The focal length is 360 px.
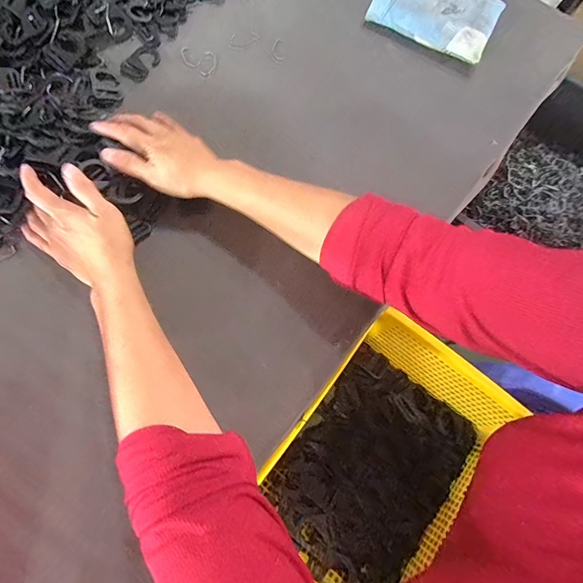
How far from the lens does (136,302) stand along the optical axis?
31.2 cm

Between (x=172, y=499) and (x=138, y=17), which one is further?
(x=138, y=17)

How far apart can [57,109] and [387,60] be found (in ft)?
1.412

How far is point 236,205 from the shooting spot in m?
0.356

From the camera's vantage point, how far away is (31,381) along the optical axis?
1.106 feet

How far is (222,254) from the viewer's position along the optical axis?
1.243 feet

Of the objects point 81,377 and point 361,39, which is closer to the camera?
point 81,377

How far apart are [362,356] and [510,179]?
1.218 feet

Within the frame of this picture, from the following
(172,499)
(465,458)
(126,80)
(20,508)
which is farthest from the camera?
(465,458)

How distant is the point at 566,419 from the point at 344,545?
310 mm

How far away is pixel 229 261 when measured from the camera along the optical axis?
0.378 metres

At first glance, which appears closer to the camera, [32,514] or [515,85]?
[32,514]

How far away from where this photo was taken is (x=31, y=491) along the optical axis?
0.323 metres

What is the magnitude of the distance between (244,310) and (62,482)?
8.91 inches

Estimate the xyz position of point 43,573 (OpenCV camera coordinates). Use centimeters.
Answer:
(-21.1, 23.7, 30.8)

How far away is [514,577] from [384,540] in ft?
0.912

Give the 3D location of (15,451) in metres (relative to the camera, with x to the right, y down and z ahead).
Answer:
(-0.258, 0.147, 0.327)

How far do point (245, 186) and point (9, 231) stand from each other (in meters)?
0.256

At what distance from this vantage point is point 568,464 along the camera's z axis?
20.8 centimetres

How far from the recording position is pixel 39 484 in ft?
1.067

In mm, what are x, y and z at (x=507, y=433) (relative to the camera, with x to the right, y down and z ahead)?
(145, 95, 266)

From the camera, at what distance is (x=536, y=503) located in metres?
0.213

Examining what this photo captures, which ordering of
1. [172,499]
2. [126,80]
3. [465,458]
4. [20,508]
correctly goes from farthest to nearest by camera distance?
1. [465,458]
2. [126,80]
3. [20,508]
4. [172,499]
